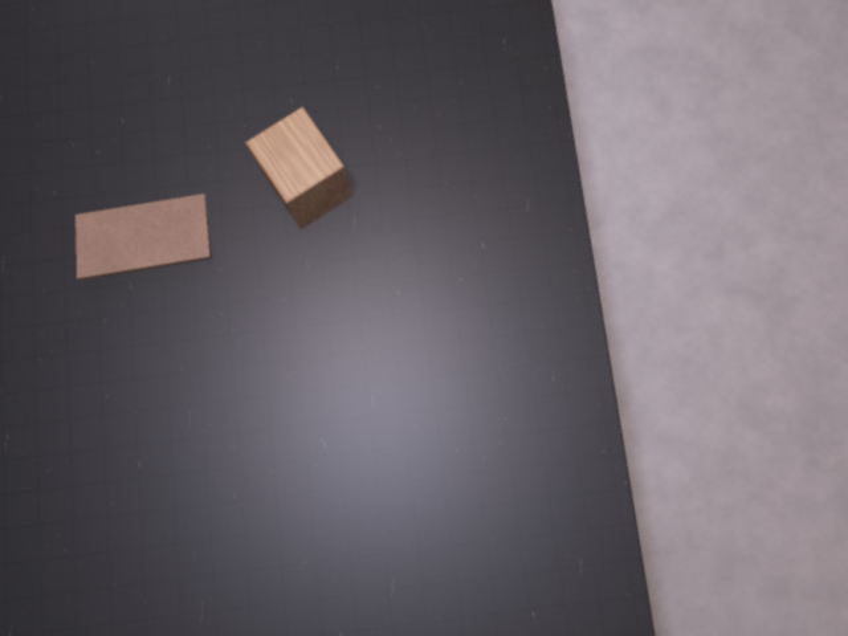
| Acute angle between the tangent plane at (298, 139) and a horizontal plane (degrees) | 0 |
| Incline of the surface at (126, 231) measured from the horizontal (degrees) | 8 |
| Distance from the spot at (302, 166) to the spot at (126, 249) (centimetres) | 19.7 |
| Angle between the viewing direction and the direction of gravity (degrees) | 10 |
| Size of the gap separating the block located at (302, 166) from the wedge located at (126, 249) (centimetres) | 6.0 |
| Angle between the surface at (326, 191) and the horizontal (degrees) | 90 |
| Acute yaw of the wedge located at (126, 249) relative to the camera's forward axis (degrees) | 82 |
